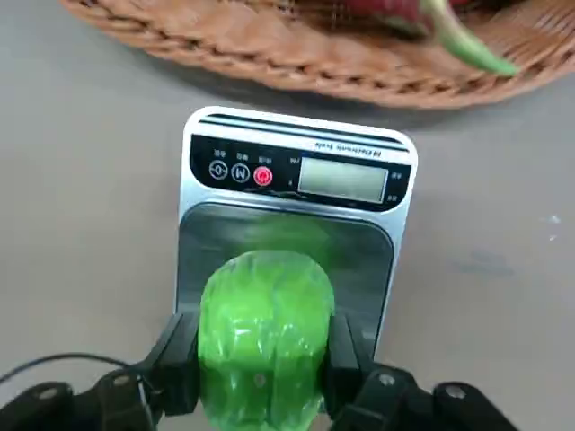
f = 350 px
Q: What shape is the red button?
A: Round
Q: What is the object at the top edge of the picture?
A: It is a woven wicker basket.
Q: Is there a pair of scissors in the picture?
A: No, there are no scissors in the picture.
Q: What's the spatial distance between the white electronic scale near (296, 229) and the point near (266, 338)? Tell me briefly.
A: Around 118 millimetres.
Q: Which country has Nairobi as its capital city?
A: Kenya
